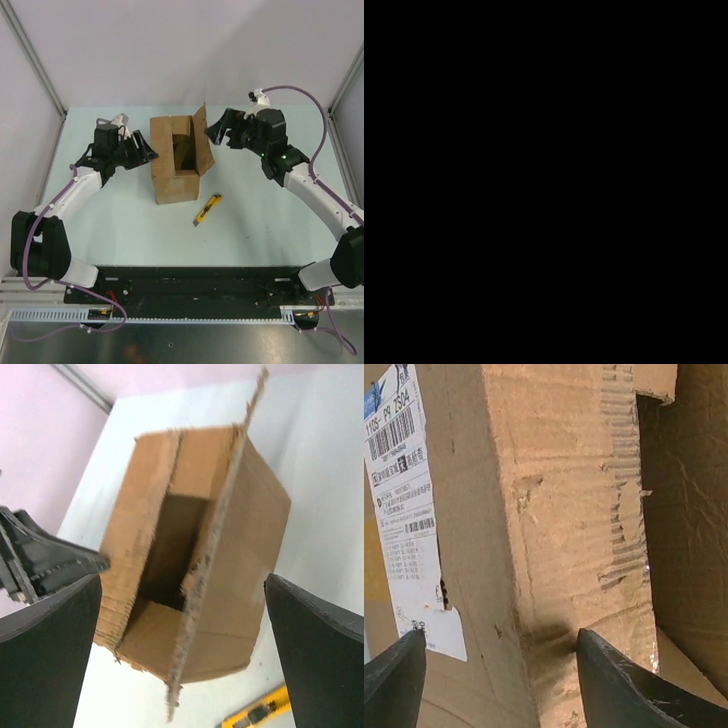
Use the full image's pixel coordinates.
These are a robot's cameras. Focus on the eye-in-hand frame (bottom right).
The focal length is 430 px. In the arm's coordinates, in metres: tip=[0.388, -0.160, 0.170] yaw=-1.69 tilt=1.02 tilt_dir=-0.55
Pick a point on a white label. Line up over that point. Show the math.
White label: pixel (403, 500)
Spot straight below the gripper: (499, 629)
Gap right in the image ≈ -0.018 m
Gap up in the image ≈ 0.051 m
Image right, in the arm's axes = (cos(yaw), sin(yaw)) = (cos(-1.69), sin(-1.69)) = (-0.119, -0.993)
Image up, in the arm's axes = (-sin(yaw), cos(yaw)) = (0.993, -0.119)
Move = gap right × image right + gap up × image up = -0.018 × (-0.119, -0.993) + 0.051 × (0.993, -0.119) = (0.053, 0.012) m
Target = tip + move = (0.388, -0.160) + (0.053, 0.012) = (0.441, -0.148) m
Length of the move = √(0.053² + 0.012²) = 0.054 m
Lined up before moving (within 0.02 m)? 0.054 ≥ 0.02, so no
